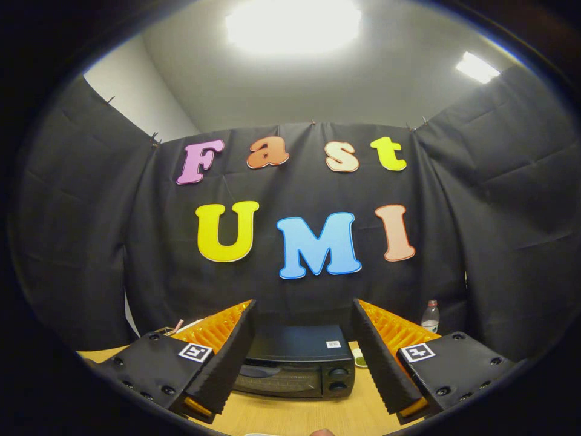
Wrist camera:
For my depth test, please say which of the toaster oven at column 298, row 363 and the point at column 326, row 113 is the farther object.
The more distant is the point at column 326, row 113.
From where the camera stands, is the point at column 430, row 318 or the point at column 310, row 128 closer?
The point at column 430, row 318 is the nearer one.
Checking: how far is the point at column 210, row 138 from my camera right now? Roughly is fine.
Maybe 1025 mm.
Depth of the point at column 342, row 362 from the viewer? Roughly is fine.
Roughly 269 mm from the viewpoint.
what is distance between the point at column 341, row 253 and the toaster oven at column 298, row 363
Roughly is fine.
My estimate is 556 mm.
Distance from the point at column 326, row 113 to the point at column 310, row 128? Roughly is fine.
roughly 1389 mm
